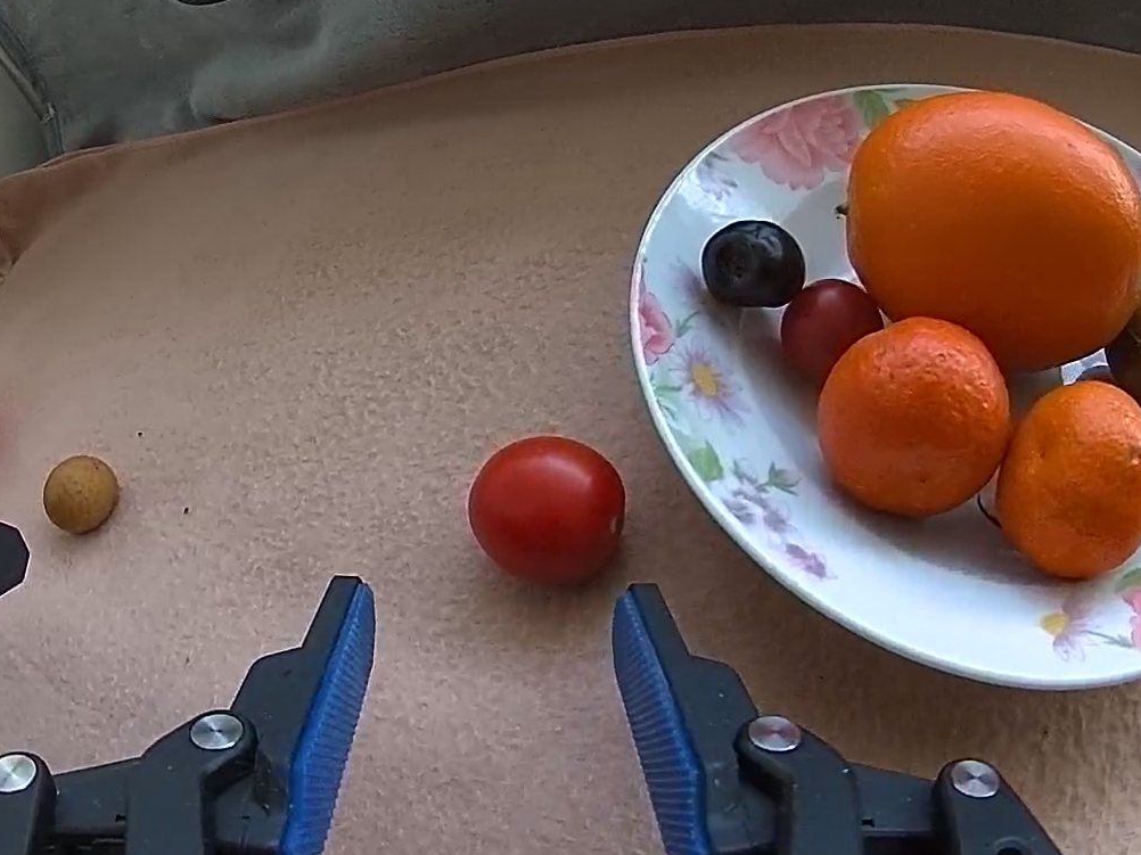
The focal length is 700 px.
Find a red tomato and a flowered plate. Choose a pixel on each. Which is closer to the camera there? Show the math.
Red tomato: at (547, 507), depth ≈ 13.9 cm
Flowered plate: at (938, 589), depth ≈ 10.4 cm
Compare the depths: 10.4 < 13.9
Closer to the camera: flowered plate
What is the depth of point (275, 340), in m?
0.234
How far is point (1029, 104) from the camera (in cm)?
10.5
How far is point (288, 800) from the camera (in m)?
0.067
